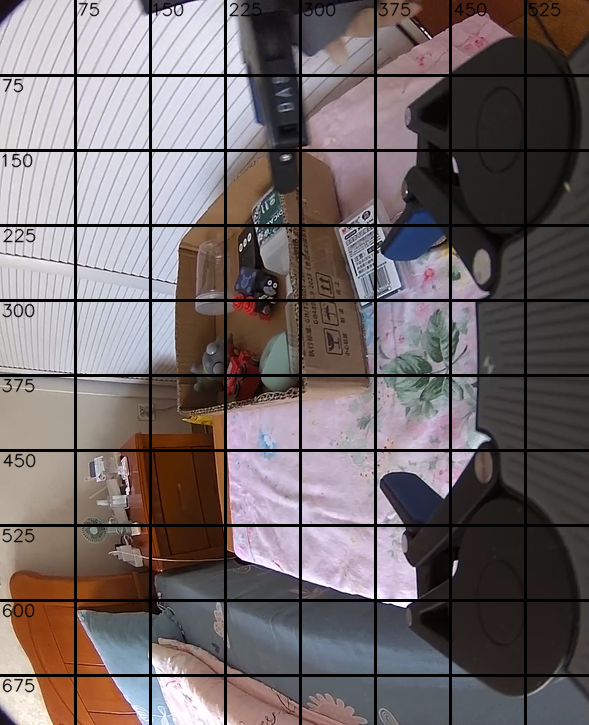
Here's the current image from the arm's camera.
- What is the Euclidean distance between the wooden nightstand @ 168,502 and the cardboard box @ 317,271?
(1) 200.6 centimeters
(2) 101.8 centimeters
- (2)
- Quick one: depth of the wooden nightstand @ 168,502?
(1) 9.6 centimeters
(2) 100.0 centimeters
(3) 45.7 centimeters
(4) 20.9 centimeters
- (2)
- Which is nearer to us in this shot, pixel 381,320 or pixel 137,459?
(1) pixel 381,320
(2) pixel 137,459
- (1)
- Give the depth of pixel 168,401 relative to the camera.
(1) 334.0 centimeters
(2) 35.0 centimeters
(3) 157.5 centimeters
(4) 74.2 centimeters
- (3)
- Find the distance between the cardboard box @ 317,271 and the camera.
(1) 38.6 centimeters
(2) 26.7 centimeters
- (2)
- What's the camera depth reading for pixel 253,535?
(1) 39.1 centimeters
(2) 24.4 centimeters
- (1)
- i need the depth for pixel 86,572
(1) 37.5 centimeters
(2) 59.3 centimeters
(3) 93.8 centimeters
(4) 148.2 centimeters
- (3)
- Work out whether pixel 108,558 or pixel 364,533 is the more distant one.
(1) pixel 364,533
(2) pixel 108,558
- (2)
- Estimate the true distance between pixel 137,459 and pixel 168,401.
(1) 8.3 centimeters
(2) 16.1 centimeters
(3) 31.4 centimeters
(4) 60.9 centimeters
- (4)
